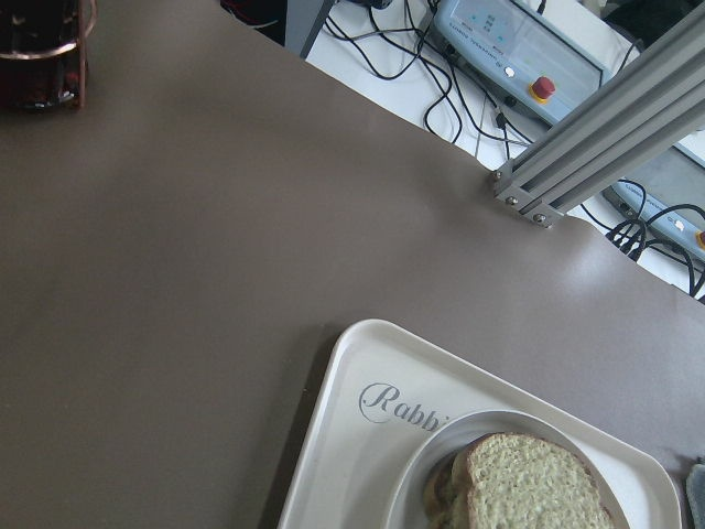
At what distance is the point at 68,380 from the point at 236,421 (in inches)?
3.43

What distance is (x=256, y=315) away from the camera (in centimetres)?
31.4

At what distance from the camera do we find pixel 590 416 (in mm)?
404

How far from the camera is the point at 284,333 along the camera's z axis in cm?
31.7

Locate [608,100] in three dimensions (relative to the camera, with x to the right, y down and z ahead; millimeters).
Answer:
(182, -119, 365)

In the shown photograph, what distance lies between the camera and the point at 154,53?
1.180 feet

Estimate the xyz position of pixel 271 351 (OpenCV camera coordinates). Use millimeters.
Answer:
(-49, 50, 309)

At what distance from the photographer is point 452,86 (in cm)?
68.6

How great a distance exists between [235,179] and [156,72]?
94 mm

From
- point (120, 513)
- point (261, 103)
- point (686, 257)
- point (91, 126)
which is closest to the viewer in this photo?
point (120, 513)

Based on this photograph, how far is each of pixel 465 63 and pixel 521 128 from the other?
119mm

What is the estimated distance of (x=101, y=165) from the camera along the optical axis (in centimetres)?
30.9

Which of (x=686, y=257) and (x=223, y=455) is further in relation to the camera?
(x=686, y=257)

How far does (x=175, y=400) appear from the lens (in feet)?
0.898

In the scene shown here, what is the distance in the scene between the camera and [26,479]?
9.13 inches

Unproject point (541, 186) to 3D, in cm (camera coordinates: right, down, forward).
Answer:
(16.0, -6.8, 43.4)

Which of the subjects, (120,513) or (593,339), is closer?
(120,513)

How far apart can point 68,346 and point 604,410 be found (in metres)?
0.387

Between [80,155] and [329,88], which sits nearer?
[80,155]

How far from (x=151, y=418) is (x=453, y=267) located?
24.2cm

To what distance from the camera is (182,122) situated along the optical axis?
347mm

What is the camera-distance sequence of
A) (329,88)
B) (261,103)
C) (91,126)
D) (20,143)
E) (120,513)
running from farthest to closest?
1. (329,88)
2. (261,103)
3. (91,126)
4. (20,143)
5. (120,513)

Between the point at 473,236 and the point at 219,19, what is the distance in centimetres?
26.6
